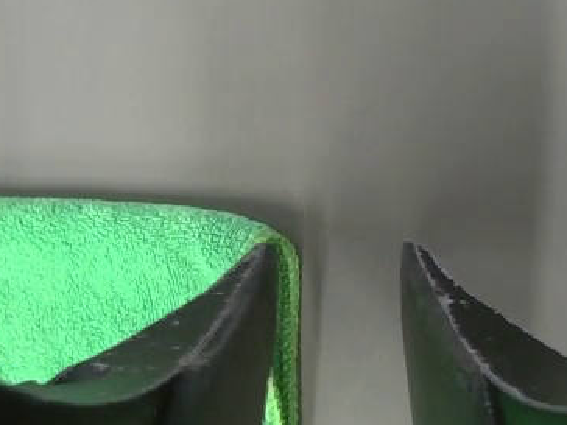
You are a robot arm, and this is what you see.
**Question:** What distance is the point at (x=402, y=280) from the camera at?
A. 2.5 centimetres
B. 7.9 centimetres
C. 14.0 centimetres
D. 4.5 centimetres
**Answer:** C

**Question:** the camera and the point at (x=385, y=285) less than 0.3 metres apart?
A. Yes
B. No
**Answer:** A

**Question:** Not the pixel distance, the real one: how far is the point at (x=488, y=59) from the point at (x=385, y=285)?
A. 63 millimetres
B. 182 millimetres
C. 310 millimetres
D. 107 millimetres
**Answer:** A

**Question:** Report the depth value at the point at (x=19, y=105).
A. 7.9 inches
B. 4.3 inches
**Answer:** A

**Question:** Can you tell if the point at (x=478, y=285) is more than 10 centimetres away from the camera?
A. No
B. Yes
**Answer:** B

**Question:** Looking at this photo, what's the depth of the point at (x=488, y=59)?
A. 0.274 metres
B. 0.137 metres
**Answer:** B

